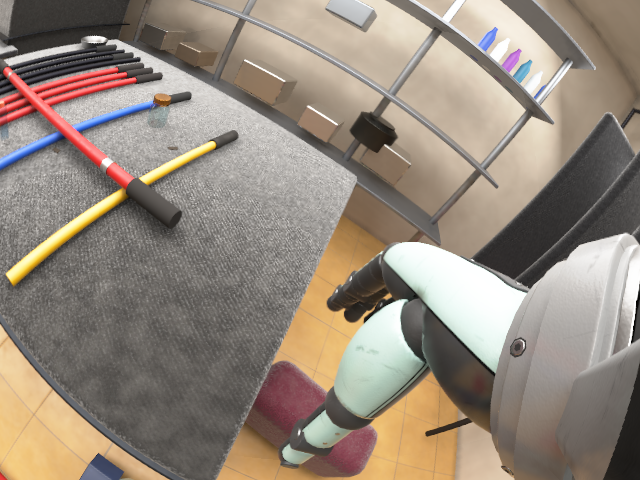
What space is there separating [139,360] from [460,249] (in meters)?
2.408

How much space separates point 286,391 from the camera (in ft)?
2.760

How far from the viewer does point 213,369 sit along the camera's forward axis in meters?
0.400

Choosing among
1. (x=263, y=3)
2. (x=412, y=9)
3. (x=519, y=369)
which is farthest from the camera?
(x=263, y=3)

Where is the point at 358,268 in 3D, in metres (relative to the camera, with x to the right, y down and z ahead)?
(0.276, 0.204, 2.000)

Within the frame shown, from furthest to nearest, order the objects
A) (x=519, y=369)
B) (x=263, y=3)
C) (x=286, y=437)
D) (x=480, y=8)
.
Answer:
(x=263, y=3) > (x=480, y=8) > (x=286, y=437) > (x=519, y=369)

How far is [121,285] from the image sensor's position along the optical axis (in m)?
0.399

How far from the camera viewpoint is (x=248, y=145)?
923 mm

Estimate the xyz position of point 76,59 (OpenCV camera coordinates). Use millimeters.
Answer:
(-1076, -798, 724)

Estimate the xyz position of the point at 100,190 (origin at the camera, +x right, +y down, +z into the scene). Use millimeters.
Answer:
(-486, -110, 486)

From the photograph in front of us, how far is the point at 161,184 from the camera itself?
1.964 feet

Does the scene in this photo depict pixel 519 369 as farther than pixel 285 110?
No

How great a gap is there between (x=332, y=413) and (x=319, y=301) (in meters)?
1.535

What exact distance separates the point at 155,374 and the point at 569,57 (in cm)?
214.0

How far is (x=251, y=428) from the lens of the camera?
3.071ft

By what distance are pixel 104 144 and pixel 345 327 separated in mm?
1447

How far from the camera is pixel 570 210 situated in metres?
1.140

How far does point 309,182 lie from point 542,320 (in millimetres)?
945

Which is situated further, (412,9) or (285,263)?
(412,9)

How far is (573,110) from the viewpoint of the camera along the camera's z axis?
132.2cm

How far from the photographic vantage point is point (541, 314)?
0.041 m

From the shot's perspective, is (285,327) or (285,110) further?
(285,110)

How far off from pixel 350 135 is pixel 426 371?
2.095 metres
